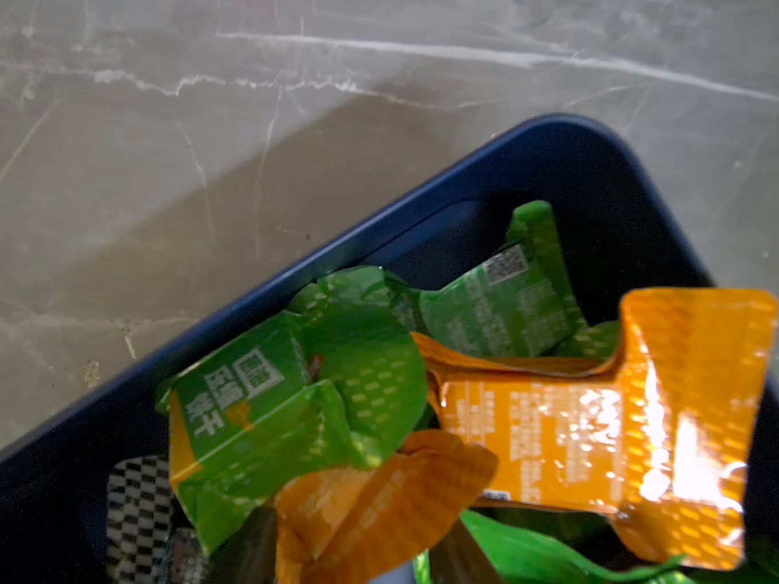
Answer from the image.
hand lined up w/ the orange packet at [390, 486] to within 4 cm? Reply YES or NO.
YES
